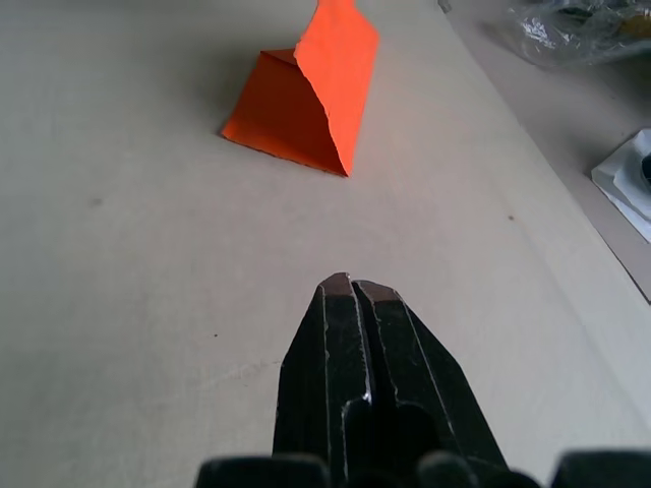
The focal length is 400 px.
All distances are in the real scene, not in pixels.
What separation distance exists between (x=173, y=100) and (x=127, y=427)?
0.533ft

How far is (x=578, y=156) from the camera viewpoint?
1.002 ft

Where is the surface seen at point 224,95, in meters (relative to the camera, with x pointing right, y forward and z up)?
(-0.058, 0.228, 0.084)

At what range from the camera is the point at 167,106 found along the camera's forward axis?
0.213 meters

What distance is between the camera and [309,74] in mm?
187

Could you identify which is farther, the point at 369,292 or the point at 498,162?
the point at 498,162

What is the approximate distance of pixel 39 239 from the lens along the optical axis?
16.3cm

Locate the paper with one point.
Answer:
(304,103)

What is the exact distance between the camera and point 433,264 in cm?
21.4

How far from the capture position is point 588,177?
0.295m

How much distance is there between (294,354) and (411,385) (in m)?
0.020

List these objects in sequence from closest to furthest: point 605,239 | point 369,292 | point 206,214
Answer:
point 369,292 → point 206,214 → point 605,239

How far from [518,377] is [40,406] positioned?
0.202m

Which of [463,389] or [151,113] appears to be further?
[151,113]

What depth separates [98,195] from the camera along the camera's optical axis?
0.179m

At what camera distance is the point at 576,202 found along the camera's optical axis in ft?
0.908

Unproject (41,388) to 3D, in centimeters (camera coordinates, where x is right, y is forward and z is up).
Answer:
(-9.9, 13.7, -5.2)

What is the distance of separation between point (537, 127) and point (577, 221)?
86 millimetres
